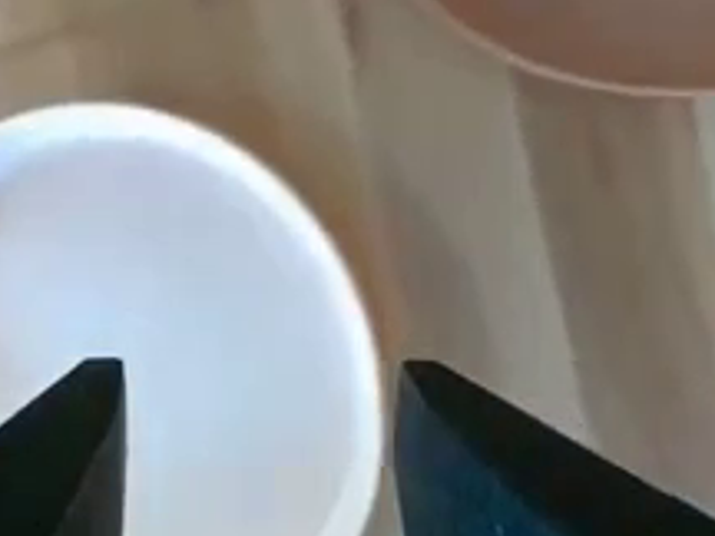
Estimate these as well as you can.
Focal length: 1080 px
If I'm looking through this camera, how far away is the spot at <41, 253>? Roughly 353 millimetres from the viewpoint.
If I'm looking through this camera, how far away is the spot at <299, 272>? Roughly 330 millimetres from the viewpoint.
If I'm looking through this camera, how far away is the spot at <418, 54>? Roughly 318 millimetres from the viewpoint.
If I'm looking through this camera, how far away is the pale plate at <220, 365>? Roughly 343 millimetres from the viewpoint.
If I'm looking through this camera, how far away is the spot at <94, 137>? Roughly 334 millimetres from the viewpoint.
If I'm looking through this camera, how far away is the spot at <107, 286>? Roughly 349 millimetres from the viewpoint.
